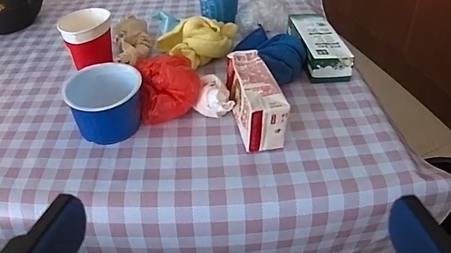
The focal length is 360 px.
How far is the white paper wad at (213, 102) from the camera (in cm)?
38.8
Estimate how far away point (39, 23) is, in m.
0.605
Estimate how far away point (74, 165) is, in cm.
32.2
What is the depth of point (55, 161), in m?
0.325
